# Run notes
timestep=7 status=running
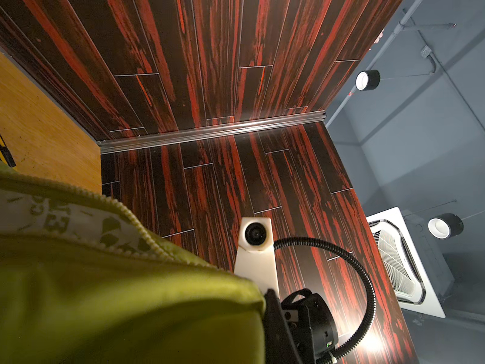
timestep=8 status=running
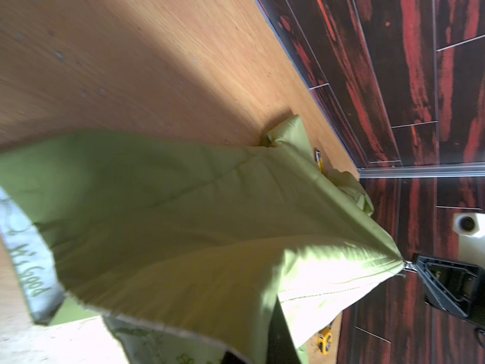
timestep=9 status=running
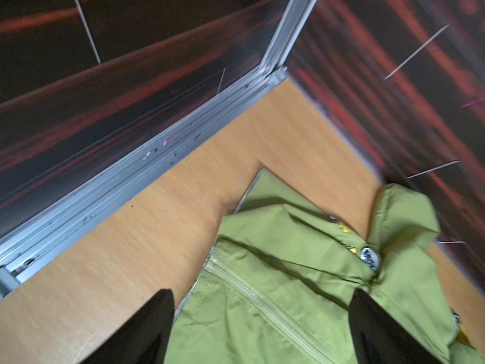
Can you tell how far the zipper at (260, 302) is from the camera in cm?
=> 31.4 centimetres
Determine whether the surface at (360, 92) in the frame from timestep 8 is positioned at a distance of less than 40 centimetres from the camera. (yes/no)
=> no
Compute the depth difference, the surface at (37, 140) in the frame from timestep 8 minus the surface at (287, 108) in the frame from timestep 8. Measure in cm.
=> -28.1 centimetres
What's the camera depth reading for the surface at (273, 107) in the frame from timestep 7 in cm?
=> 83.9 centimetres
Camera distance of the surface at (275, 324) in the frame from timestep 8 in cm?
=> 7.3 centimetres
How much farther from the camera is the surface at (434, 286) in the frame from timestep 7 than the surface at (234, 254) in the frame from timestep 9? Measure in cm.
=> 143.8 centimetres
